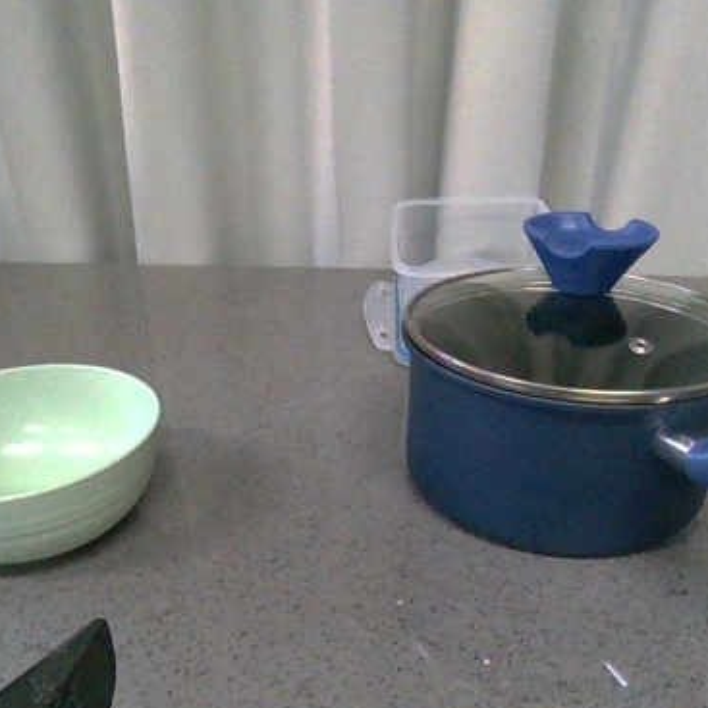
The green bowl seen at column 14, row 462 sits 37 cm from the gripper's fingertips.
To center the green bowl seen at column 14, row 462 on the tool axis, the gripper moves 19 cm left and 14 cm down.
